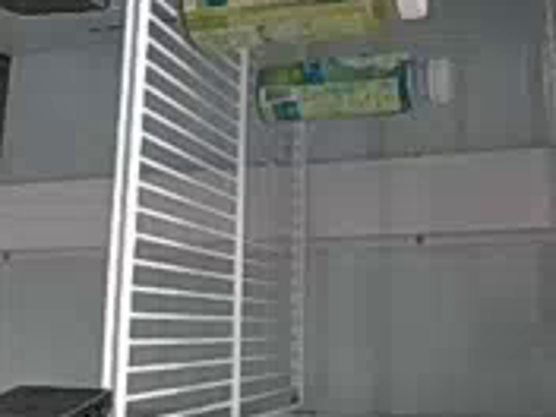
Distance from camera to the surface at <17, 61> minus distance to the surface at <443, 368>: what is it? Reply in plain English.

The surface at <17, 61> is 28.9 centimeters farther back.

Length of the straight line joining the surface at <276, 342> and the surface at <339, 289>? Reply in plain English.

~8.9 centimeters

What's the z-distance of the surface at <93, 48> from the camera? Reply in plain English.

93.9 centimeters or so.

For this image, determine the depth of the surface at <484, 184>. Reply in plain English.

70.2 centimeters.

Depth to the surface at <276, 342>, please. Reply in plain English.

Looks like 72.4 centimeters.

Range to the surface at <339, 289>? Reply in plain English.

It's 74.6 centimeters away.

